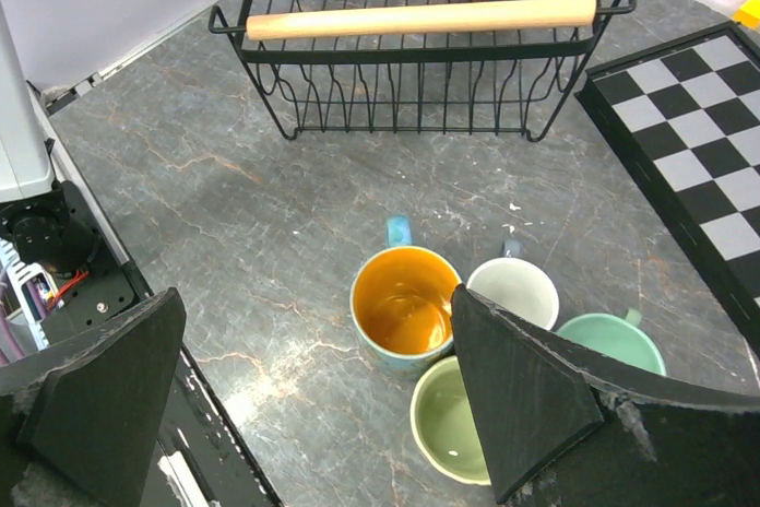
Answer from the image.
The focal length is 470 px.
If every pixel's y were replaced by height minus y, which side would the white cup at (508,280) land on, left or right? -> right
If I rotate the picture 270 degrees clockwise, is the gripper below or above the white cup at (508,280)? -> below
